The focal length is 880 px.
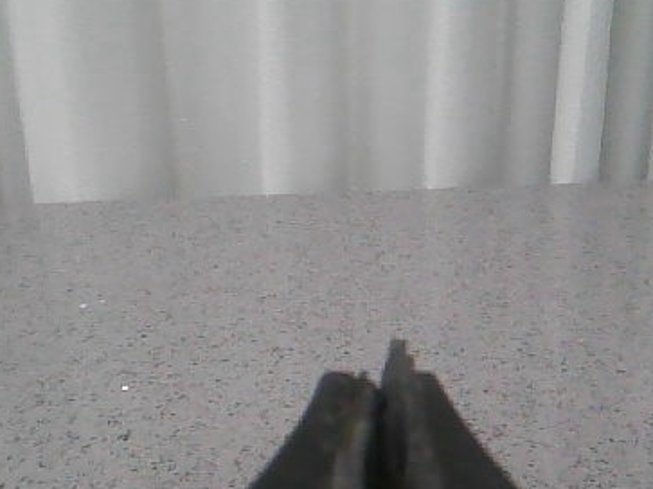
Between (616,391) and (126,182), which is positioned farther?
(126,182)

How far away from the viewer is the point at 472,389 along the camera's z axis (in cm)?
44.6

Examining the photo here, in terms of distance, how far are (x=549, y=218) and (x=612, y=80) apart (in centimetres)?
14.2

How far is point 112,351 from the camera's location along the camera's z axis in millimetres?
496

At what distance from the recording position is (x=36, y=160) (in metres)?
0.711

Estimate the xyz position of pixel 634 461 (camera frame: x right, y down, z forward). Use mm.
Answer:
(137, 97, 388)

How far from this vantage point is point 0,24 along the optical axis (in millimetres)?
678

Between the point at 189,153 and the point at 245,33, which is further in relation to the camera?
the point at 189,153

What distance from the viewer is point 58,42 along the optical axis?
0.666 meters

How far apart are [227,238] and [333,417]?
0.539 metres

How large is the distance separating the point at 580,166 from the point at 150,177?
355 mm

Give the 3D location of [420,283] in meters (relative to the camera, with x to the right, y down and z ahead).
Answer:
(0.060, 0.025, 0.562)

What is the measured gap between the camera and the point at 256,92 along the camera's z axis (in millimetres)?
693

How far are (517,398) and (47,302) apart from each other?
29.1 cm

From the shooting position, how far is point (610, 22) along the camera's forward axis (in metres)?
0.687

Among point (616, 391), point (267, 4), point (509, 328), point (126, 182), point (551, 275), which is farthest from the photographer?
point (126, 182)

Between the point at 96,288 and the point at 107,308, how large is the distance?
2.9 centimetres

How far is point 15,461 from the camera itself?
1.344 ft

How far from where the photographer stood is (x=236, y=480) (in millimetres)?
388

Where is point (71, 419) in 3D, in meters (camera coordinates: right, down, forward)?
(-0.122, 0.084, 0.436)

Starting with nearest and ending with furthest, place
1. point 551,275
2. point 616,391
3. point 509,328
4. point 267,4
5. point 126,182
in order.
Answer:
1. point 616,391
2. point 509,328
3. point 551,275
4. point 267,4
5. point 126,182

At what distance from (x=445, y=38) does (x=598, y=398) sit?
0.343 m
